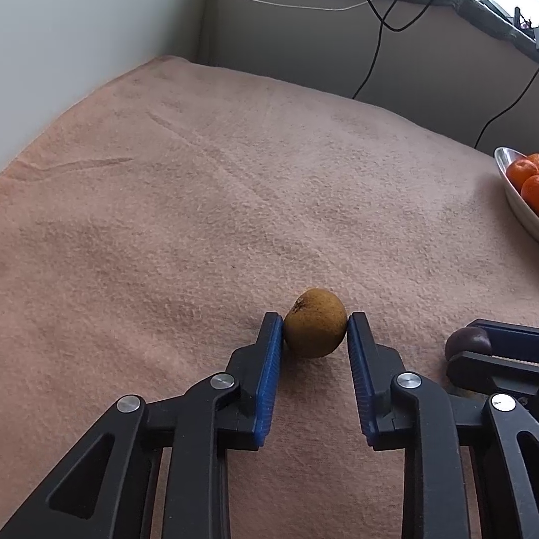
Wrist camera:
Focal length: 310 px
the white bowl at (525,218) depth (from camera) (millimeters): 248
the brown round fruit at (315,323) span across (millimeters): 24
nearer of the brown round fruit at (315,323) and the pink cloth at (168,218): brown round fruit
the plum at (467,342) distance from lens (millimeters): 131
